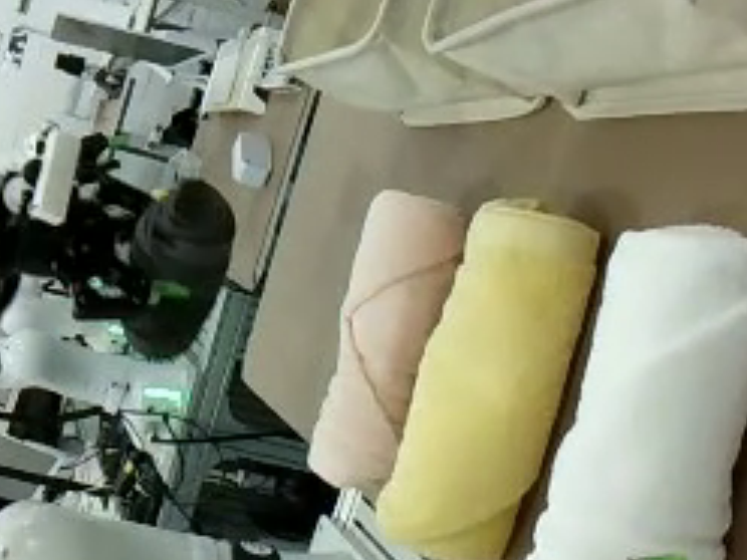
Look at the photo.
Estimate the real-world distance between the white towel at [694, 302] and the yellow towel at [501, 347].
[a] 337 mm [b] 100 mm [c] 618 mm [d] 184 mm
[d]
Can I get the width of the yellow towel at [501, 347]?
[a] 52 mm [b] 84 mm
[b]
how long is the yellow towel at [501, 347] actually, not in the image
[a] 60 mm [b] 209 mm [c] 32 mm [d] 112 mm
[b]
